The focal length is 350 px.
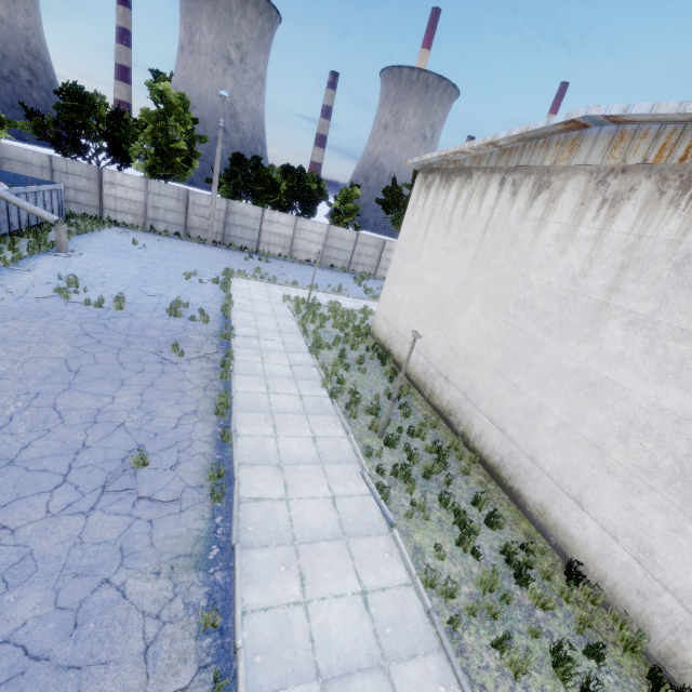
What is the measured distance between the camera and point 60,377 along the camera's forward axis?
8805 mm

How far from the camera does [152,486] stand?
6.61 metres

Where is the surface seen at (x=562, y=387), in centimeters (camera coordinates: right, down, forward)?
(501, 96, 799)

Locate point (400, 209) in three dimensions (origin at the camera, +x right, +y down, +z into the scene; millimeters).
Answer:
(6165, -15442, 39062)

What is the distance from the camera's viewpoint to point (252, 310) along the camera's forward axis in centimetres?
1681

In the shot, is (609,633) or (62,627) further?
(609,633)

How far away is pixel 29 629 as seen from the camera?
4348 millimetres

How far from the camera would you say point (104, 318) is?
1228 centimetres

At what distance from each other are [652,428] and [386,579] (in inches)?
218

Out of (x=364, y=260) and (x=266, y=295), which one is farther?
(x=364, y=260)

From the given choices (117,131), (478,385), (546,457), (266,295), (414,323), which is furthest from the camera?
(117,131)

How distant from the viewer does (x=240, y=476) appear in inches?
288

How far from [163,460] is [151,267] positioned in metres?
15.1

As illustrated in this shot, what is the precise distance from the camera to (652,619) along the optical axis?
19.8 ft

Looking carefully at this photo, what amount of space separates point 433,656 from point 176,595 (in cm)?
394

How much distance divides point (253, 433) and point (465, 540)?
212 inches

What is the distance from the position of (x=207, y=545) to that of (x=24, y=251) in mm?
18223

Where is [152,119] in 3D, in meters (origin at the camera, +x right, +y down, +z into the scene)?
(-14.56, -17.09, 26.11)

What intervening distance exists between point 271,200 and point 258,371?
2497 cm

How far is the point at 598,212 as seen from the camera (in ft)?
25.2

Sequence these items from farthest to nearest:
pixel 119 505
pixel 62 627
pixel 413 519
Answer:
pixel 413 519, pixel 119 505, pixel 62 627

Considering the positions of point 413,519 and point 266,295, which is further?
point 266,295

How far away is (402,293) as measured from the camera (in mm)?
15242
